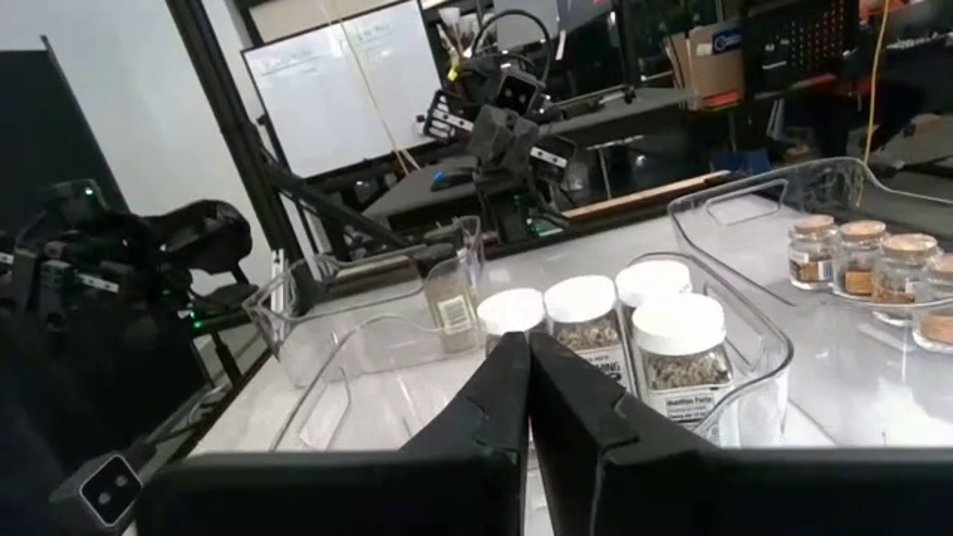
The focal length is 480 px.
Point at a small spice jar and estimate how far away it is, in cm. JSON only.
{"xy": [812, 246], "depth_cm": 41.9}
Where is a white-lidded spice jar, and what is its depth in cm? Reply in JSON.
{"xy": [581, 298], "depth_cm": 30.0}
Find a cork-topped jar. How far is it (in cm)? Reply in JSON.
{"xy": [912, 250], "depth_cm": 33.9}
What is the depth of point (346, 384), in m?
0.511
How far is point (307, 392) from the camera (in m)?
0.490
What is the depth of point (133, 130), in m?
2.371
